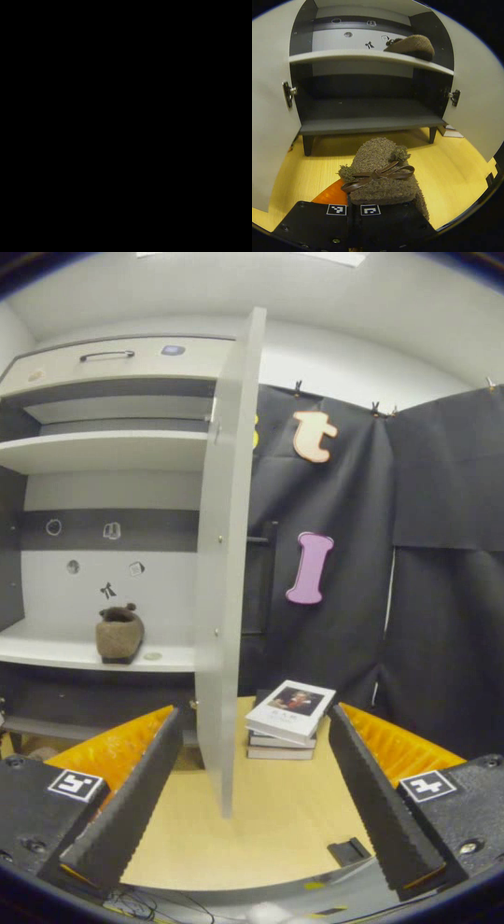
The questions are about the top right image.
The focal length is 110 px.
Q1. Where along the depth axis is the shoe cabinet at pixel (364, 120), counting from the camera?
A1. Maybe 28.8 cm.

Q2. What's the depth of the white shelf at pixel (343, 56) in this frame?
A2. Approximately 17.9 cm.

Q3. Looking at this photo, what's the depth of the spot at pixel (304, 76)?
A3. Depth: 26.2 cm.

